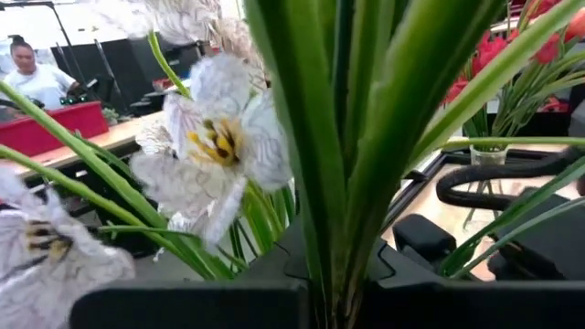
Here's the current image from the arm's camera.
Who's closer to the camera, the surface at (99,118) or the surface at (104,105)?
the surface at (99,118)
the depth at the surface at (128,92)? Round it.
Looks like 2.7 m.
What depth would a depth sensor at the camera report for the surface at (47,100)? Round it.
2.3 m from the camera.
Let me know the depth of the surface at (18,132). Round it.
I'd estimate 1.7 m.
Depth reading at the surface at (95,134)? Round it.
Roughly 1.9 m from the viewpoint.
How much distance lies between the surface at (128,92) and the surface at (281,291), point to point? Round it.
Close to 3.1 m.
